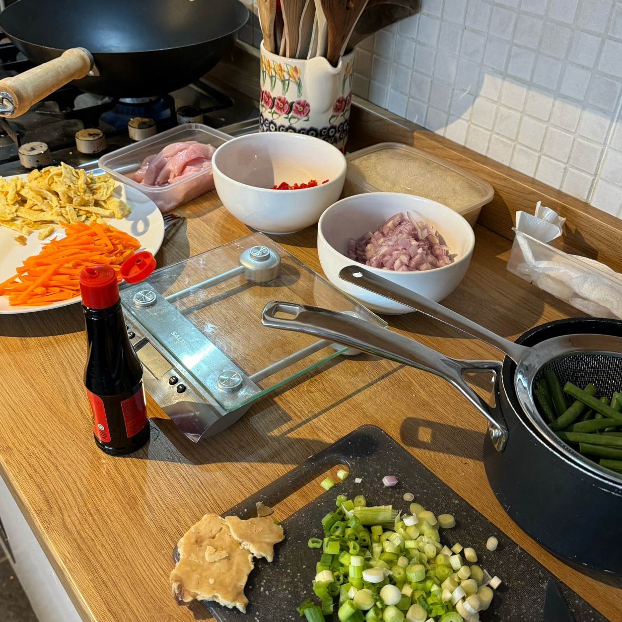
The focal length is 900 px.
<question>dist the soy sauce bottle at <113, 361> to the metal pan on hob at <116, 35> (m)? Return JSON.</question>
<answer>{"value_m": 0.786}</answer>
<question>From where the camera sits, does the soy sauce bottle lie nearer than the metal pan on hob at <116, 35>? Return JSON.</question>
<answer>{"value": true}</answer>
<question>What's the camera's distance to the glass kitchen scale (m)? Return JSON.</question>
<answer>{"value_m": 0.868}</answer>
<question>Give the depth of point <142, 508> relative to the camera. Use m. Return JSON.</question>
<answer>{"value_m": 0.751}</answer>
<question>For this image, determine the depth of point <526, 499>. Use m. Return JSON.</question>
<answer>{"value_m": 0.707}</answer>
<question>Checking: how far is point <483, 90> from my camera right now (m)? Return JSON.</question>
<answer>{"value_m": 1.046}</answer>
